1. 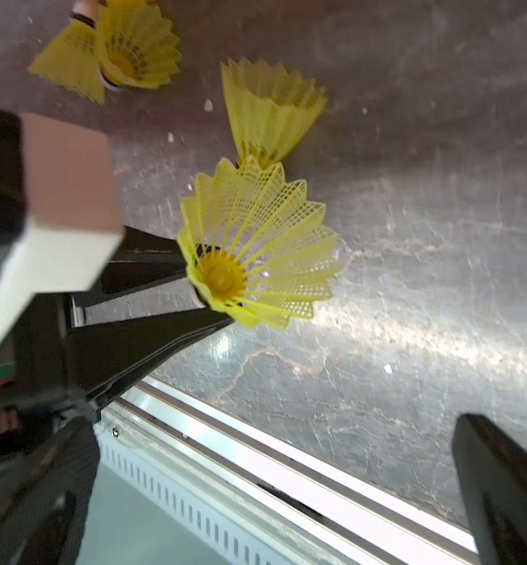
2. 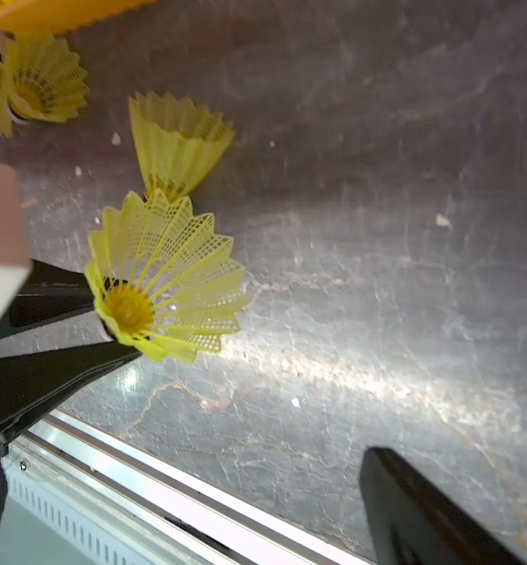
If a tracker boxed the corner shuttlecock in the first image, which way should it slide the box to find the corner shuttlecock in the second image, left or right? Left.
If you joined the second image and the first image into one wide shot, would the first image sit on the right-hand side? No.
